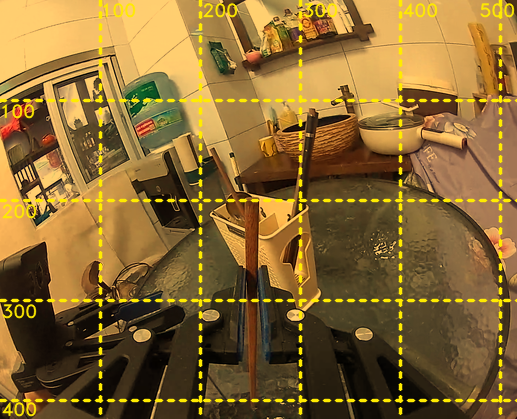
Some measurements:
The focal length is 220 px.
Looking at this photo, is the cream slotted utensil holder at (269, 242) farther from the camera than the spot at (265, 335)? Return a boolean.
true

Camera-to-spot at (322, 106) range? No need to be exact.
1119 millimeters

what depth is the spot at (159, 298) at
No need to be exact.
193 millimeters

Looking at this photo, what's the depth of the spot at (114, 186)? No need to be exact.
1021 millimeters

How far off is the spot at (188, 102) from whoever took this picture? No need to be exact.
1036 millimeters

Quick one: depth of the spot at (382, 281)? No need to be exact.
298 millimeters

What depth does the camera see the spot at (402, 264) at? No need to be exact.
307 millimeters

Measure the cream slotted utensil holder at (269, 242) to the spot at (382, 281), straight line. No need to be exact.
211 millimeters

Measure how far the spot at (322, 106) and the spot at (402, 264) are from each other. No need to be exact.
1058 millimeters

